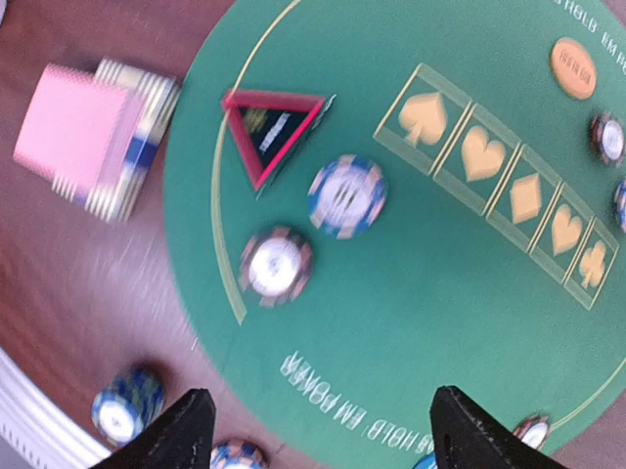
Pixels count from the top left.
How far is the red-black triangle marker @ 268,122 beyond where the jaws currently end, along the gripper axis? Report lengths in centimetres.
13.0 cm
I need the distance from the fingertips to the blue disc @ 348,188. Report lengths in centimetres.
12.1 cm
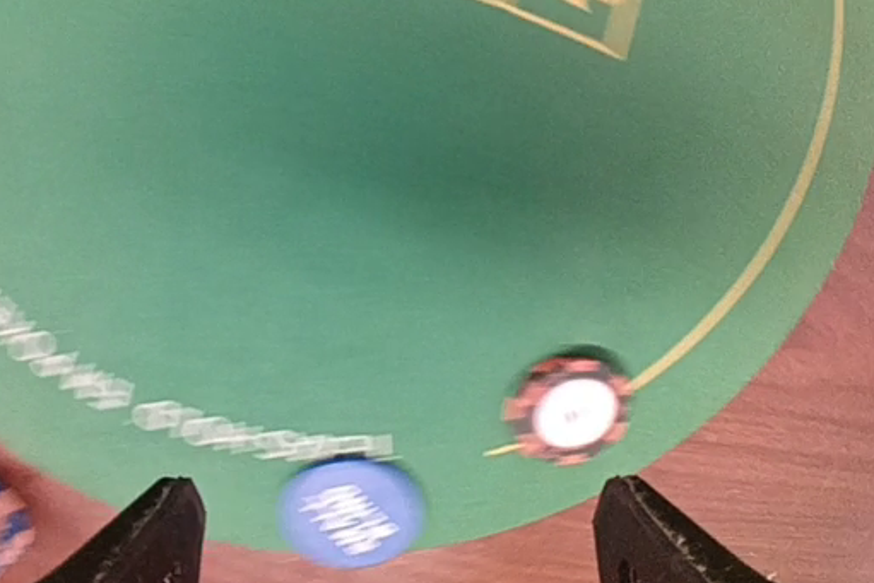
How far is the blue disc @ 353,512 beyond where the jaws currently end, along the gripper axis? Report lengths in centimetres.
6.4 cm
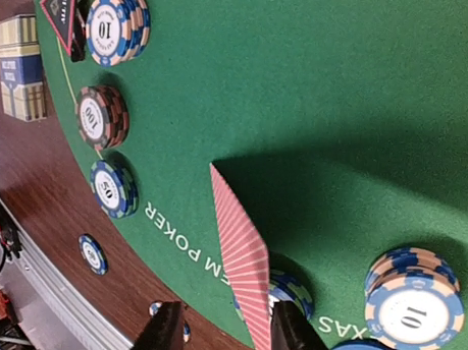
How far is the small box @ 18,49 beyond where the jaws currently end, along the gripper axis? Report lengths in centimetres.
19.0 cm
